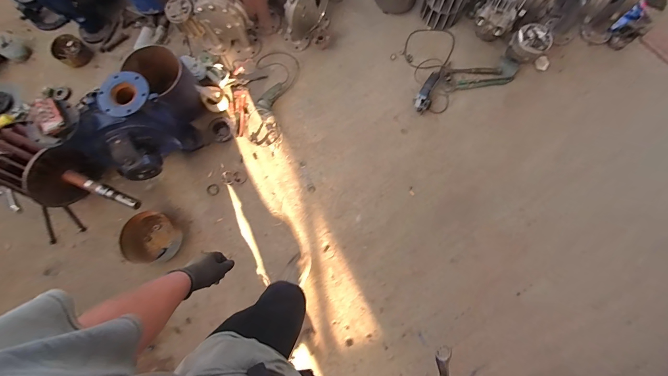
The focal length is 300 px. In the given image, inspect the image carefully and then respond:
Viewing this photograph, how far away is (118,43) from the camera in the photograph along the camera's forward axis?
1.751 metres

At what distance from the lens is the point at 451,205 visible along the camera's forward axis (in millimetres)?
1545

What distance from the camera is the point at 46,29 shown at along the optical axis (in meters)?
1.781

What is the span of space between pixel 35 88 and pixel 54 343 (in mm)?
2169

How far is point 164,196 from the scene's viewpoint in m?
1.520

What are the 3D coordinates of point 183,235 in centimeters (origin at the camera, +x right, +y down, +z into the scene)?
(-75.3, 23.5, 147.8)

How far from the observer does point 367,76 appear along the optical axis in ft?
5.574

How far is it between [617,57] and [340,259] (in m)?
1.972

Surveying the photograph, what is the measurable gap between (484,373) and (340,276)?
2.659 ft

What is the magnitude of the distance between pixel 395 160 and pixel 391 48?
26.42 inches

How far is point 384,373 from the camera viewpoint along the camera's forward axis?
4.569ft

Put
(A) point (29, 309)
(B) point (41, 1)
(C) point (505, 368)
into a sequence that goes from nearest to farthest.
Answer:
1. (A) point (29, 309)
2. (C) point (505, 368)
3. (B) point (41, 1)

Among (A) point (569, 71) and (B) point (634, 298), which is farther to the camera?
(A) point (569, 71)

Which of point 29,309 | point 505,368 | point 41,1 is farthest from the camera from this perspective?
point 41,1

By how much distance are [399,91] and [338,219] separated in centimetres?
79.5

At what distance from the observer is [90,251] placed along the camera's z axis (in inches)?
59.39

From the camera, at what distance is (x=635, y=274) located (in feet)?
4.669

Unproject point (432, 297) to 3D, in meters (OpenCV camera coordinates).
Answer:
(0.485, 0.538, 1.455)

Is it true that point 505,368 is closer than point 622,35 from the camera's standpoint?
Yes

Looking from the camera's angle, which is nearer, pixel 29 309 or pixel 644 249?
pixel 29 309

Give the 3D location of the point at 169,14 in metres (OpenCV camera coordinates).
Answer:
(-0.922, -0.970, 1.653)

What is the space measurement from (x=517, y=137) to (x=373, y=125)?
0.768 metres

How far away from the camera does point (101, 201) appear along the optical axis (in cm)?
148.6
